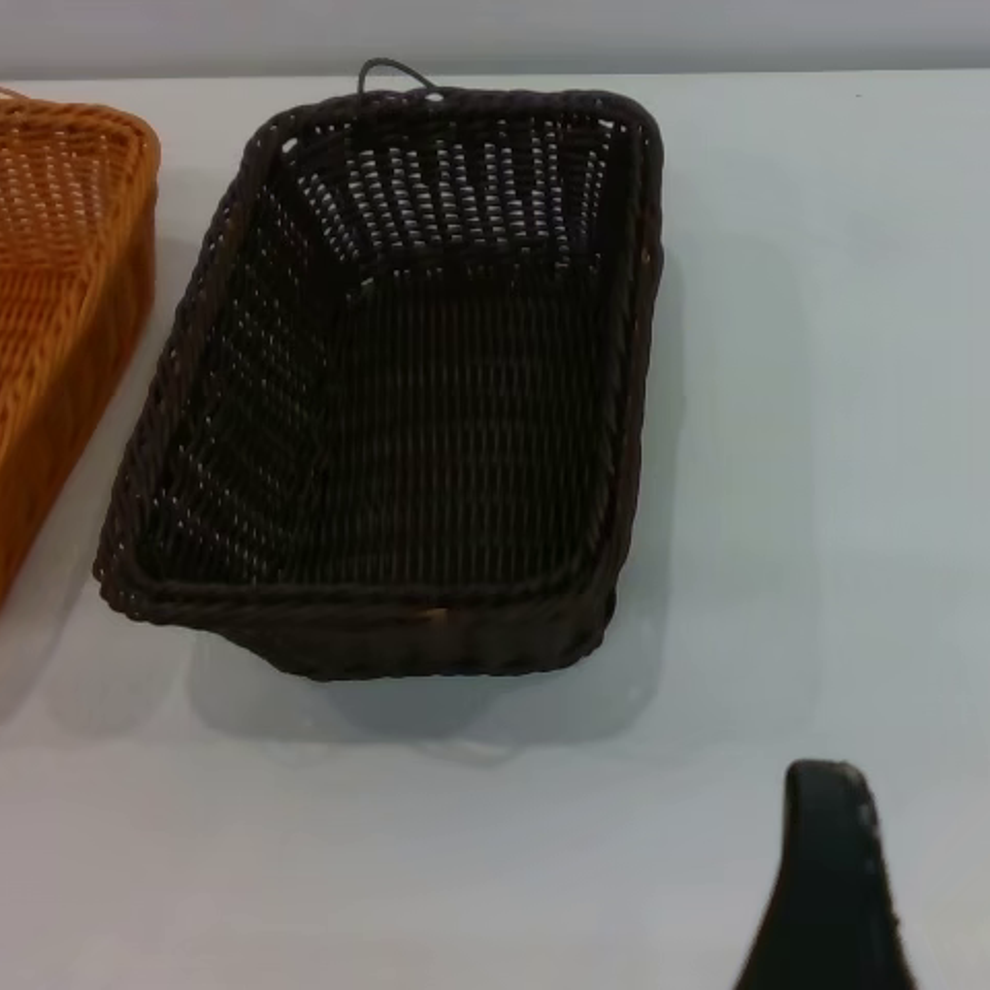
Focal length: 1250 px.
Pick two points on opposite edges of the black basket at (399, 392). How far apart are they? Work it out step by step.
True size ≈ 20.0 cm
Edge pixels: (167, 343), (645, 412)
Size in pixels = √((645 - 167)² + (412 - 343)²) = 483 px
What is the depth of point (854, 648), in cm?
52.8
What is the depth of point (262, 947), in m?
0.47
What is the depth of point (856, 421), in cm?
59.5
